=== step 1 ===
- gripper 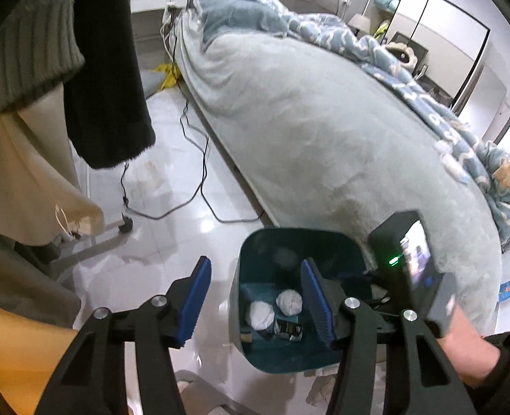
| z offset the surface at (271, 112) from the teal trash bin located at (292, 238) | 93 mm |
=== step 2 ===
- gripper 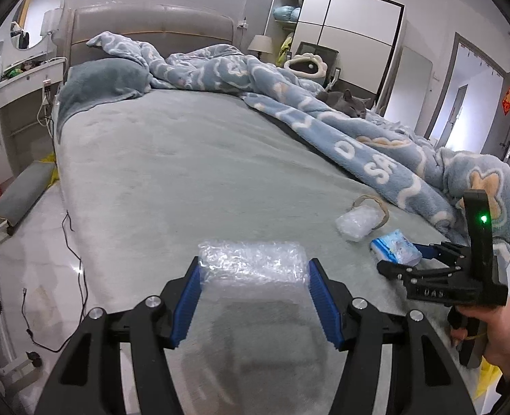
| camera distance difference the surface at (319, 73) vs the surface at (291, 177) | 1217 mm |
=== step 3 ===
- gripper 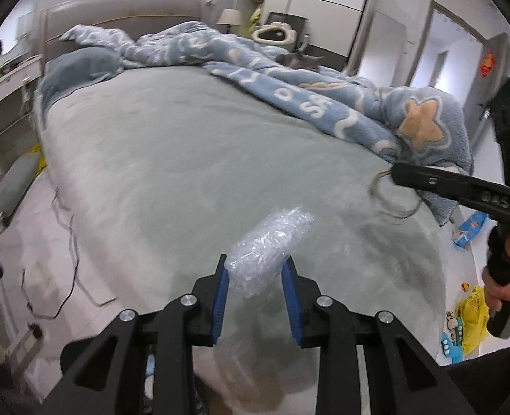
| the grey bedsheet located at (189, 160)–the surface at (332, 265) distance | 213 mm |
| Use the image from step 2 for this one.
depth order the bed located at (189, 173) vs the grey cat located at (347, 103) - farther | the grey cat |
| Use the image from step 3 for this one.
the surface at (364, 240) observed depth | 214 mm |
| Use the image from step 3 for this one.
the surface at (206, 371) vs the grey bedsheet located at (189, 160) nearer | the surface at (206, 371) |
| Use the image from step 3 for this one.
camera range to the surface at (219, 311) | 78 mm |
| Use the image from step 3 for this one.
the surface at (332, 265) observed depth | 185 mm |
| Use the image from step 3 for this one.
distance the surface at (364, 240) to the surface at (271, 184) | 128 mm |
